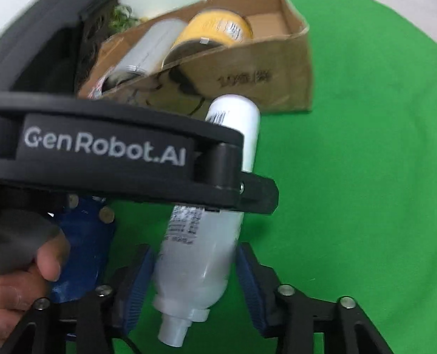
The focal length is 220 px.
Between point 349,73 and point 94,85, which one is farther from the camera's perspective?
point 94,85

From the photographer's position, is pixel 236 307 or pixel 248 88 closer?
pixel 236 307

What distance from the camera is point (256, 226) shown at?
15.5 cm

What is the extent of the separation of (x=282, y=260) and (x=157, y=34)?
0.30 metres

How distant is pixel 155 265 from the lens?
11.1 cm

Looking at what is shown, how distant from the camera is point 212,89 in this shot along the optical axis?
0.18m

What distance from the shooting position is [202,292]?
9.8 cm

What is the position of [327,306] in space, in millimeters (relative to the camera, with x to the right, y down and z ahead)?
(47, 52, 69)

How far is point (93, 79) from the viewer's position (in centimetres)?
38.3

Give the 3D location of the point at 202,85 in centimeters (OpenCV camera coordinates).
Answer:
(-1.3, -8.3, 18.1)

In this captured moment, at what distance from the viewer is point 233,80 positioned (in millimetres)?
173

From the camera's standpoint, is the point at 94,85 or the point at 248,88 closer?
the point at 248,88

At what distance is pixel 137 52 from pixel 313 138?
8.53 inches

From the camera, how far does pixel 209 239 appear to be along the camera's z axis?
109mm

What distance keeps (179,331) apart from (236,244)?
6.0 cm

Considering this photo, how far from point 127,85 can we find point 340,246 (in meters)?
0.23

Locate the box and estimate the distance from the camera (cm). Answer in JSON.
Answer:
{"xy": [230, 67], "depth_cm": 16.3}

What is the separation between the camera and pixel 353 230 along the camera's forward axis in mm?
130
